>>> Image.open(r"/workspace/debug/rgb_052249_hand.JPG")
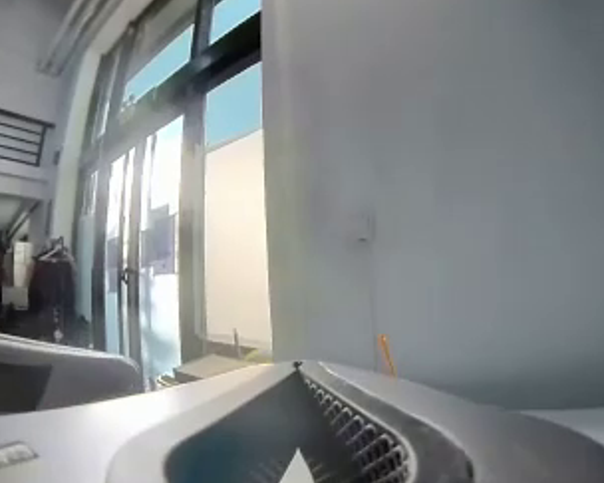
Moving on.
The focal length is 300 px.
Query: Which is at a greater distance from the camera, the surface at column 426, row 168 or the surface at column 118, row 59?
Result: The surface at column 118, row 59
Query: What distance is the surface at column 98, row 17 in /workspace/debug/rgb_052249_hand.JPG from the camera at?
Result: About 10.4 feet
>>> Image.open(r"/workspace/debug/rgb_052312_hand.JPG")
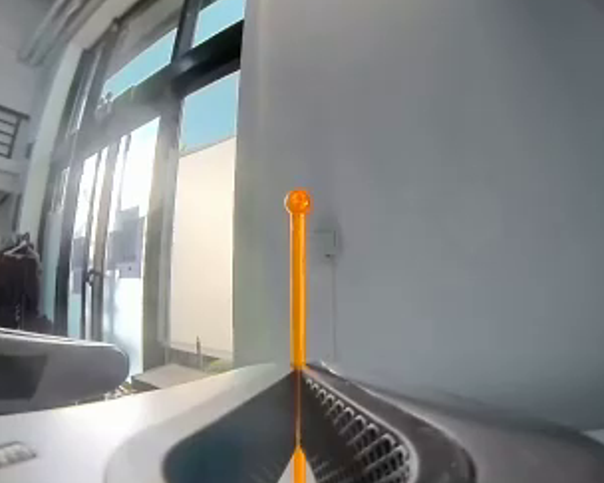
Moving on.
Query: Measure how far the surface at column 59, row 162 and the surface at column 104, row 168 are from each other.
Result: About 5.2 feet
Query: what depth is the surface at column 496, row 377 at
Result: About 2.1 feet
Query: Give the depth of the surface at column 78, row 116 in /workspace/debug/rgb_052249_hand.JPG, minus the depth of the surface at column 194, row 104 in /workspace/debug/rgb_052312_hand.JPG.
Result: 5.2 feet
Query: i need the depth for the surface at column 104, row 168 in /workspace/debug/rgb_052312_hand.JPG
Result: About 7.6 feet
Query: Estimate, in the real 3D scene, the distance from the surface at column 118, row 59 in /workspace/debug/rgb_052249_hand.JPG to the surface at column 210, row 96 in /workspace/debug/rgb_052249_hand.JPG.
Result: About 8.7 feet
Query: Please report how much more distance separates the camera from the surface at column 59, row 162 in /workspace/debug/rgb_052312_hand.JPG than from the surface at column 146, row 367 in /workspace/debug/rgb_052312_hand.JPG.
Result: About 4.6 feet
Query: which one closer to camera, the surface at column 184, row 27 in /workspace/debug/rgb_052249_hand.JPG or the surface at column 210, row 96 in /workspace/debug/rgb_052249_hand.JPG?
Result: The surface at column 210, row 96 in /workspace/debug/rgb_052249_hand.JPG
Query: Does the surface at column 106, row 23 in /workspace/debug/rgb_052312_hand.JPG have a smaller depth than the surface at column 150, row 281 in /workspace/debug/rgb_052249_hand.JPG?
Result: No
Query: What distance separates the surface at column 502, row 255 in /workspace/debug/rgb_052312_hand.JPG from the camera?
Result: About 2.2 feet
